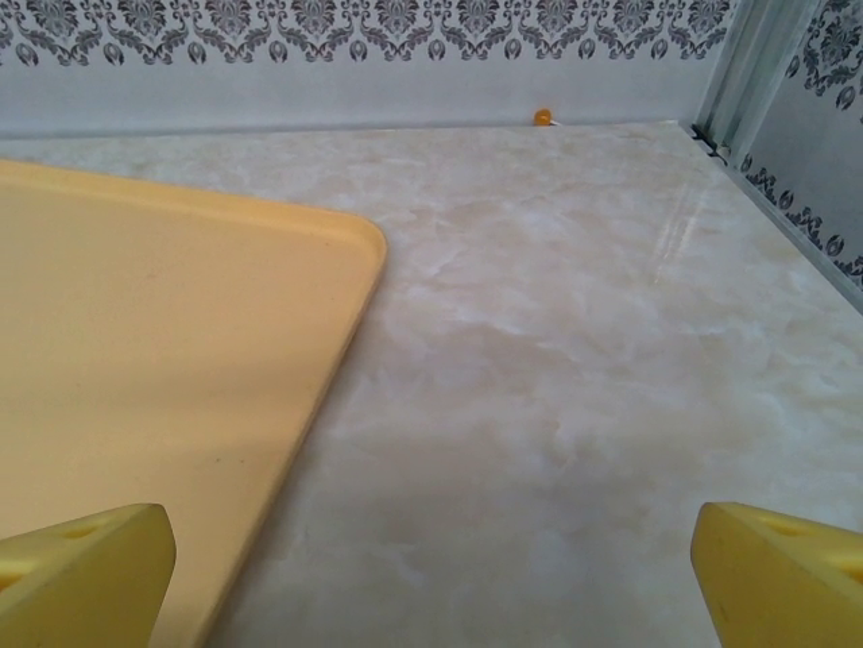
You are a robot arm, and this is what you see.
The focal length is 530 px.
Q1. Is the yellow tray @ (178, 323) less than 4 in from where the fingers end? (yes/no)
A1. no

